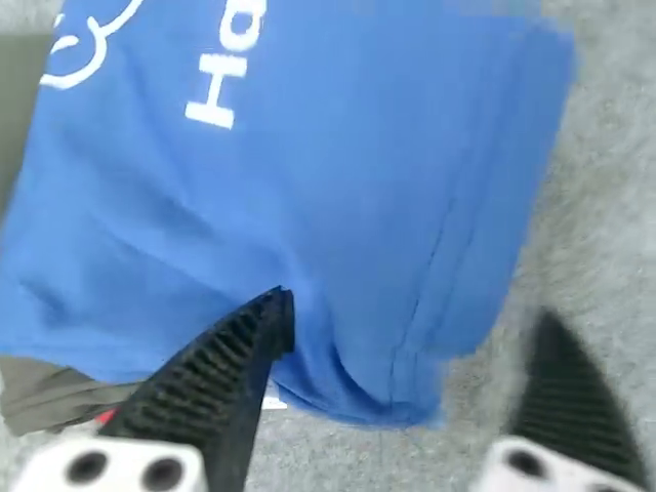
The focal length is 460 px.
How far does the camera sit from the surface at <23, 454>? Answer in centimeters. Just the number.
22.5

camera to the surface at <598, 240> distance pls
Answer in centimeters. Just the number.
22.3

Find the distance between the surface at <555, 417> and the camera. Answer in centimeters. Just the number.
8.5

